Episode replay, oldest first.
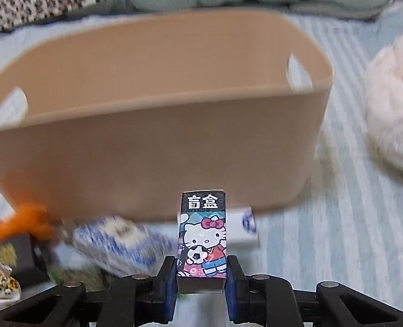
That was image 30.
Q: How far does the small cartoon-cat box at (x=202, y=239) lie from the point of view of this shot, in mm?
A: approximately 129 millimeters
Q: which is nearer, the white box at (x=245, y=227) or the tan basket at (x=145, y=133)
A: the tan basket
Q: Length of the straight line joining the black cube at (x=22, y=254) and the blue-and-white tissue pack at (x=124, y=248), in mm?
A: approximately 84 millimeters
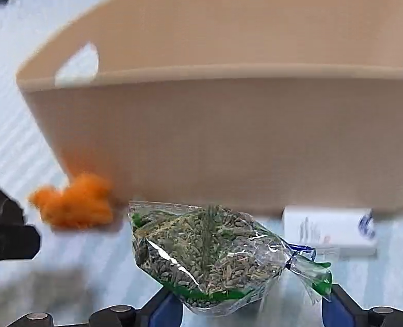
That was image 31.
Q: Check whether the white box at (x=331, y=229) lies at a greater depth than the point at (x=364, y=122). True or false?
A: true
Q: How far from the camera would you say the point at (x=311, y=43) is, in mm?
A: approximately 349 millimeters
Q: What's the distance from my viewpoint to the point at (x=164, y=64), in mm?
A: approximately 399 millimeters
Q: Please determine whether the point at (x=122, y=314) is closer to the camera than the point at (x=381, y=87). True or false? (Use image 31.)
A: true
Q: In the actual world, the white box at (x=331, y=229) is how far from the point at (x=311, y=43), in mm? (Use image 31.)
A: approximately 201 millimeters
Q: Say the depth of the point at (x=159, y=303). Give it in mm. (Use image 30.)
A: approximately 84 millimeters
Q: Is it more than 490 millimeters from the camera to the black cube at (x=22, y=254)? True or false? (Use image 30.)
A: false
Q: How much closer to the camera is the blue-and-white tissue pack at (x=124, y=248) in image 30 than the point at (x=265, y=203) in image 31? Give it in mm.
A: 52 millimeters
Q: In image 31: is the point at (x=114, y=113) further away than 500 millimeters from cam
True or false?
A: false
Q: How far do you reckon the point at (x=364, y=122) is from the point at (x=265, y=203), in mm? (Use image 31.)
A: approximately 88 millimeters
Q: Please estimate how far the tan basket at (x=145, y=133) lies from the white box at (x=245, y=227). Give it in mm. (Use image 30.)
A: approximately 103 millimeters
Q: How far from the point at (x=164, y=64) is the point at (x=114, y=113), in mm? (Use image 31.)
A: approximately 199 millimeters
